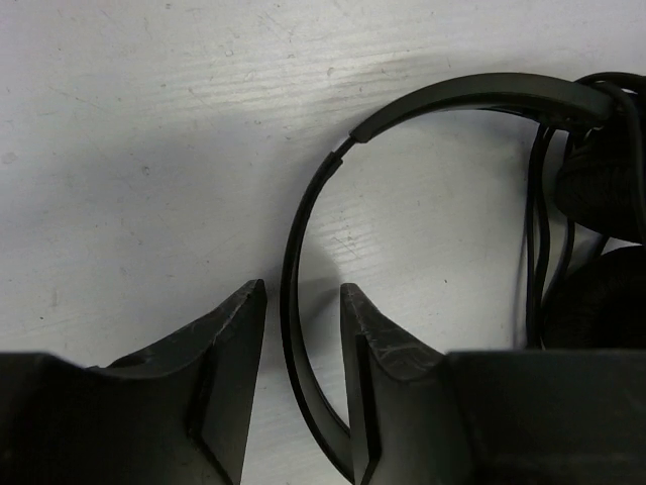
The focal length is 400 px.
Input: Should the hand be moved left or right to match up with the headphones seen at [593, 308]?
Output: right
